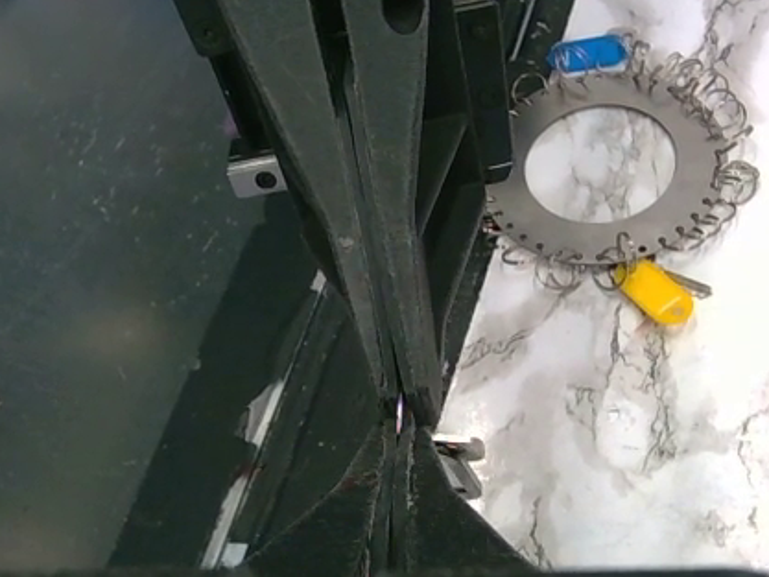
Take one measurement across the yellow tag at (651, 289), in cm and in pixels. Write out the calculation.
Real size ≈ 4.6 cm
Edges: (621, 265), (687, 319)
Size in pixels = √((687 - 621)² + (319 - 265)²) = 85 px
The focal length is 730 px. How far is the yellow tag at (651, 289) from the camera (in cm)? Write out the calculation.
Depth = focal length × real size / size in pixels = 730 × 4.6 / 85 = 39.5 cm
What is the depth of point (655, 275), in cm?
37.6
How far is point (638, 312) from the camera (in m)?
0.380
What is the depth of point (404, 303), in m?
0.142
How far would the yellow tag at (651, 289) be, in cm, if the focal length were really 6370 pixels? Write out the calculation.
Depth = focal length × real size / size in pixels = 6370 × 4.6 / 85 = 344.7 cm
